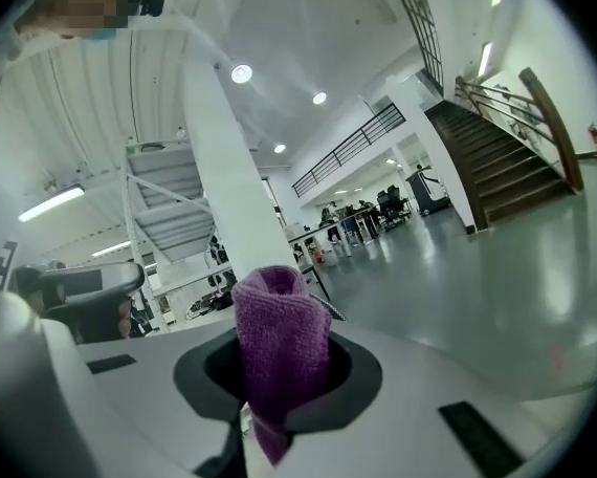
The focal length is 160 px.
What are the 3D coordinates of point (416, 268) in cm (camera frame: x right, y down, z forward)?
(106.8, 27.1, 126.4)

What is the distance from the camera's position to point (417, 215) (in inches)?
134.63

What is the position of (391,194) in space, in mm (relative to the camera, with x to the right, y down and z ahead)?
(2462, -1156, 3827)

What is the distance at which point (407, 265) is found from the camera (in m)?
1.413

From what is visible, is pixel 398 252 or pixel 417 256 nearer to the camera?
pixel 417 256

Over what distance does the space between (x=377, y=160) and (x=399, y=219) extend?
2375mm

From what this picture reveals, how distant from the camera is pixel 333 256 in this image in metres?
2.737

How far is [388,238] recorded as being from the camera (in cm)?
276.6

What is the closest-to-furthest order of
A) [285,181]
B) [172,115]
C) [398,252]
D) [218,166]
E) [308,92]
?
1. [218,166]
2. [172,115]
3. [398,252]
4. [308,92]
5. [285,181]

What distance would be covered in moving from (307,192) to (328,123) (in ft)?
9.377

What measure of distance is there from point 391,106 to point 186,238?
5.920 metres

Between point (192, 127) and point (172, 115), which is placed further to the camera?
point (172, 115)

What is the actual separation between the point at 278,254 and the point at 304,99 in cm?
579.4

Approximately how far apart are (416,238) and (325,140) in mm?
5093

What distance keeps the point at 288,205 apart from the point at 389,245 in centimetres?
500.1

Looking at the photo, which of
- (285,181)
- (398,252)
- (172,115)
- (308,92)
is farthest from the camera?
(285,181)

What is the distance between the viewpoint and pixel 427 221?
8.169 feet

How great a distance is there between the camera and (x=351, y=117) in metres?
4.536

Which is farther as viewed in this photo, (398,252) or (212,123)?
(398,252)

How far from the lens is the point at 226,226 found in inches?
25.10

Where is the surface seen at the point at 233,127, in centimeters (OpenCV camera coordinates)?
(-35.1, -61.9, 71.7)

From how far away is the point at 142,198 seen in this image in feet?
3.076

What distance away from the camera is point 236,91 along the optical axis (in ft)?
9.926
